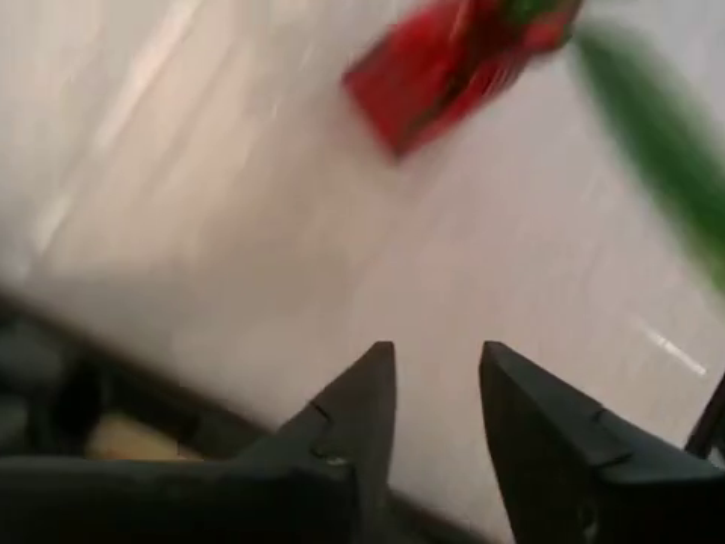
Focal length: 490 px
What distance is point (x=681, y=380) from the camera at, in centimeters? About 32.5cm from the camera.
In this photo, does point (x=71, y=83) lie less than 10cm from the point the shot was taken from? No.
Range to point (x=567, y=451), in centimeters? It's about 6.2cm away.
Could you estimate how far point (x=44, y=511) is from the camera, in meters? 0.036m.
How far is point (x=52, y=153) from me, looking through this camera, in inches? About 8.6in from the camera.
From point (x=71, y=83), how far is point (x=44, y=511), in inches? The distance is about 9.1in.
